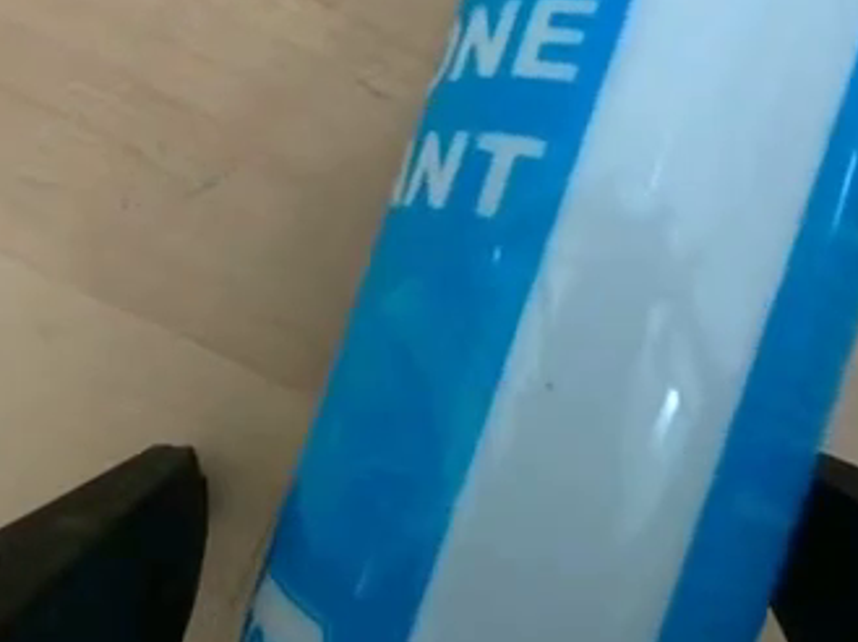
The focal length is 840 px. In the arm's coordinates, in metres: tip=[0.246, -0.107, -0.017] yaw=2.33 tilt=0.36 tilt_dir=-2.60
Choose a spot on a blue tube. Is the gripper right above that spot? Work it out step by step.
Blue tube: pixel (504, 619)
Where the gripper would land: (477, 461)
Offset right in the image: about -0.006 m, ignoring height (the point only appears right of the landing spot because of the viewpoint)
Offset up in the image: about -0.004 m
Image right, in the arm's axes = (cos(yaw), sin(yaw)) = (cos(2.33), sin(2.33)) = (-0.688, 0.725)
Image up, in the arm's axes = (-sin(yaw), cos(yaw)) = (-0.725, -0.688)
Move = offset right * image right + offset up * image up = -0.006 * (-0.688, 0.725) + (-0.004) * (-0.725, -0.688) = (0.007, -0.002) m
Target = tip + move = (0.246, -0.107) + (0.007, -0.002) = (0.253, -0.109) m
Length of the move = sqrt(0.007^2 + (-0.002)^2) = 0.007 m
Lined up (within 0.02 m)? 0.007 < 0.02, so yes
